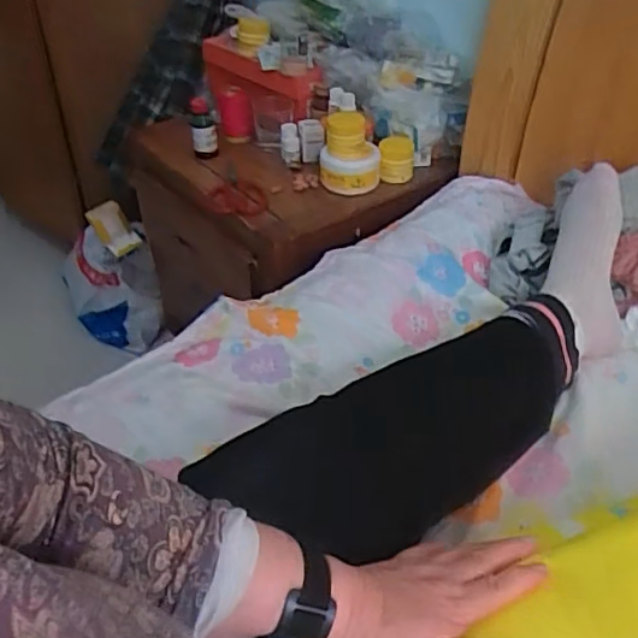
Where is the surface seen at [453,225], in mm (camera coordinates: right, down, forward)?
(190, -132, 961)

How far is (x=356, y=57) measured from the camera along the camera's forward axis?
3.963ft

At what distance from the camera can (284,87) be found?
122.2 centimetres

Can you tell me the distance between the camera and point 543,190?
3.549 feet

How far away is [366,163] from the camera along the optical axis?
42.11 inches

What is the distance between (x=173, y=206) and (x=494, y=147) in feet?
1.851

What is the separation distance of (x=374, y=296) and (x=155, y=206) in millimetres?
608

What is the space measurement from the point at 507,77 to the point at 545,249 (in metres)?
0.301

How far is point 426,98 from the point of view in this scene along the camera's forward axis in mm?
1113

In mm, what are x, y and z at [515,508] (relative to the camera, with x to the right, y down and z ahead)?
(186, 179, 648)

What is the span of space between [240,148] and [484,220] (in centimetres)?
48.0

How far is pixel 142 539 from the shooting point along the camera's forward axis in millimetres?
397

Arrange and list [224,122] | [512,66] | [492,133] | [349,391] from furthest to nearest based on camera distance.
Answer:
[224,122] → [492,133] → [512,66] → [349,391]

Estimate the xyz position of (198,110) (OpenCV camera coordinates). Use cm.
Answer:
(-21.7, -37.5, 121.5)

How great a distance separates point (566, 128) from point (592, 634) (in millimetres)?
760

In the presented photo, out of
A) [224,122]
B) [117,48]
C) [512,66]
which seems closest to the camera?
[512,66]

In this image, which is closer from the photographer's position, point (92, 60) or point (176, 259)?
point (176, 259)

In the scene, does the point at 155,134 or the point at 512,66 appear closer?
the point at 512,66

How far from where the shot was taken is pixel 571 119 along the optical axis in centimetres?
99.3

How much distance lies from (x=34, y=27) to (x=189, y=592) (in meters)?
1.471

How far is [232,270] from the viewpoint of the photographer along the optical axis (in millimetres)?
1139

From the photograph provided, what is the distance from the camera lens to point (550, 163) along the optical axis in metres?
1.051
